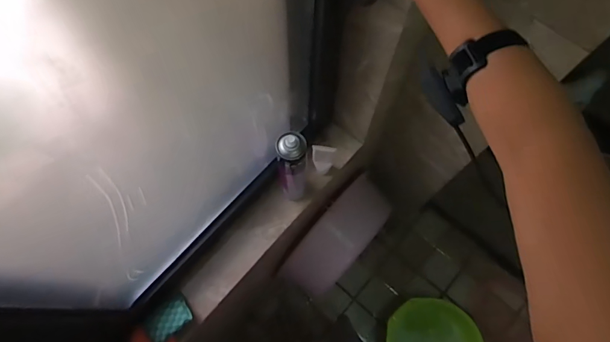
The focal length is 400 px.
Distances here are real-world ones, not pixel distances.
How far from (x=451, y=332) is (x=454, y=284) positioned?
0.740ft

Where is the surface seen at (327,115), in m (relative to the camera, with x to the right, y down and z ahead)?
(0.061, -0.155, 1.115)

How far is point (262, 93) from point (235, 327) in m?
1.281

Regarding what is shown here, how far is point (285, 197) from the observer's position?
103.5 cm

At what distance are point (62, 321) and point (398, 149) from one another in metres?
0.986

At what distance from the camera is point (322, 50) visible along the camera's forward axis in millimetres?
733

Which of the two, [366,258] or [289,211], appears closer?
[289,211]

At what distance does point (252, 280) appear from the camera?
176.3 cm

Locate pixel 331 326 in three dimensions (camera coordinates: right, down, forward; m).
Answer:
(0.117, 0.692, 1.808)

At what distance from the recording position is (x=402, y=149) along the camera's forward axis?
1263 millimetres

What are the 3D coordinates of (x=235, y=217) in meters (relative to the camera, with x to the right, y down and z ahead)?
(-0.180, 0.120, 1.034)

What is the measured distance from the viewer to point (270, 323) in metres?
1.759

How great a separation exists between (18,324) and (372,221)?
0.974 metres

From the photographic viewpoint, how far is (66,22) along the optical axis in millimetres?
719

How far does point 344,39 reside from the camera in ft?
2.653

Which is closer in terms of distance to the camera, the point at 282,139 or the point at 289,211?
the point at 282,139

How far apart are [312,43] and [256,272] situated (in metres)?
1.258

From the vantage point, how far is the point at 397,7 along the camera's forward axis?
2.130 ft

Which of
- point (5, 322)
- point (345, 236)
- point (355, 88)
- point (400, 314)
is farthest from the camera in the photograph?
point (400, 314)

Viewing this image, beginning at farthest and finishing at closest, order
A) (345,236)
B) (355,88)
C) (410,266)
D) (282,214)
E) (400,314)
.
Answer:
(410,266)
(400,314)
(345,236)
(282,214)
(355,88)

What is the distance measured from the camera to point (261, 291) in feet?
5.792

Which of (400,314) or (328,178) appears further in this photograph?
(400,314)

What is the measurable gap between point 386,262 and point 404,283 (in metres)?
0.128
